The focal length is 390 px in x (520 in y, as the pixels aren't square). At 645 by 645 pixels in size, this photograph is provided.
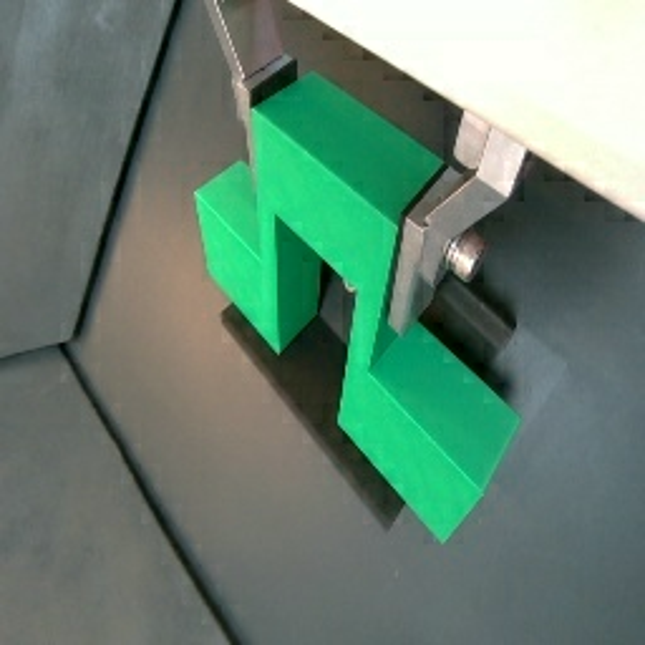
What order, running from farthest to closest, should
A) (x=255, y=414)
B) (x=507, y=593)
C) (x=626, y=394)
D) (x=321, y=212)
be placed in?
(x=255, y=414)
(x=507, y=593)
(x=626, y=394)
(x=321, y=212)

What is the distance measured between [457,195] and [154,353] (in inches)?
10.16

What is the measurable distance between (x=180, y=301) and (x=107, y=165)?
0.10 m

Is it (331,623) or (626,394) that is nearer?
(626,394)

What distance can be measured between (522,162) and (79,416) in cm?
35.0

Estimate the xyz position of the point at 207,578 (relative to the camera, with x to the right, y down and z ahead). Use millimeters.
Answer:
(-77, 139, 281)

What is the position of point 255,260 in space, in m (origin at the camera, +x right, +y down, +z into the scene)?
(-0.027, -0.021, 0.179)

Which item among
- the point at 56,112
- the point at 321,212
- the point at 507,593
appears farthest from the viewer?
the point at 56,112

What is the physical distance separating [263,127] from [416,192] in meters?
0.06

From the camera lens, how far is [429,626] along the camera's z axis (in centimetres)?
20.5

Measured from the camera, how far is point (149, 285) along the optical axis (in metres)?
0.30

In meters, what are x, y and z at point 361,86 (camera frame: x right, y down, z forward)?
(0.025, -0.096, 0.212)

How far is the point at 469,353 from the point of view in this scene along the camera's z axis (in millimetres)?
184

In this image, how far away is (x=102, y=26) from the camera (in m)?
0.26

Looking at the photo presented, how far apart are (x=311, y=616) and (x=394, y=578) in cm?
6.1

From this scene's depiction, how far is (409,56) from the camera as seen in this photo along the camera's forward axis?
0.07 metres

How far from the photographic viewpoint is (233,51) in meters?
0.13

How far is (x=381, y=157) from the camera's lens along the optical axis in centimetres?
12.4

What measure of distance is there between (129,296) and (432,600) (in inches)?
10.41

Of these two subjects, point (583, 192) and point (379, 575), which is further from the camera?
point (379, 575)

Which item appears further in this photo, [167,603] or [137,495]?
[137,495]

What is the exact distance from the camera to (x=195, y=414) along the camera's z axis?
280mm

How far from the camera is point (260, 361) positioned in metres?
0.20
